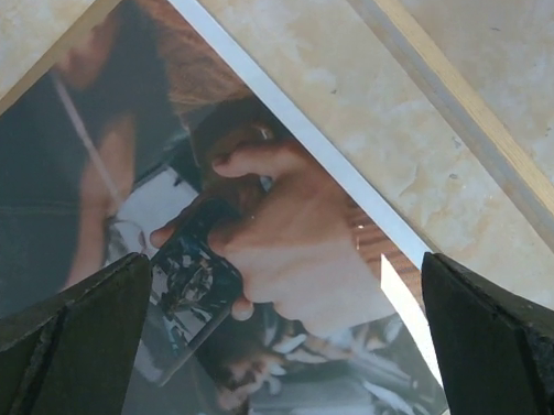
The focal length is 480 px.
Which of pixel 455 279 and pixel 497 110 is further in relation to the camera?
pixel 497 110

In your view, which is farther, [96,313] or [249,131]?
[249,131]

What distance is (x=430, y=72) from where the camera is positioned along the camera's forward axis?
0.35 m

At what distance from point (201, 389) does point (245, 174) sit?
0.539ft

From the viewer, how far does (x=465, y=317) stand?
10.9 cm

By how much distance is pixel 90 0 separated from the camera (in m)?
0.38

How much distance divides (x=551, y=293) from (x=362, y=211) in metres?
0.15

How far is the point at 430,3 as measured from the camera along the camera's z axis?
1.170 ft

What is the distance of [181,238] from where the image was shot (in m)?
0.36

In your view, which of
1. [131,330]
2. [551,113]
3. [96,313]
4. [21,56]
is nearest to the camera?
[96,313]

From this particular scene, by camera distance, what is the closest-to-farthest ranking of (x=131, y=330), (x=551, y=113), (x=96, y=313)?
1. (x=96, y=313)
2. (x=131, y=330)
3. (x=551, y=113)

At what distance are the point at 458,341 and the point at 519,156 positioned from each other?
0.28m

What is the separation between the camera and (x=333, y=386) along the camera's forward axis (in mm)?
349

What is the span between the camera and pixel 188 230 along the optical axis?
0.36 meters

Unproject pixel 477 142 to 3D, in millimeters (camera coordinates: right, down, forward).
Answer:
(149, -48, 349)

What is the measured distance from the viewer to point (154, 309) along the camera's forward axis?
36.4 centimetres

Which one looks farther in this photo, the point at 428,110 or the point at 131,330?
the point at 428,110

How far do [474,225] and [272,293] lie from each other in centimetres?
15.7

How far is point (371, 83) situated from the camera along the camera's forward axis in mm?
358

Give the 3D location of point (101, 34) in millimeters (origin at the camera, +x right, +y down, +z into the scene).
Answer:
(-140, -138, 378)

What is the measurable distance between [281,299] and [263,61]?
18.3cm

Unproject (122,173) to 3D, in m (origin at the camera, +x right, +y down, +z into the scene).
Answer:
(-0.120, -0.027, 0.371)

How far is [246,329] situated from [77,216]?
158mm
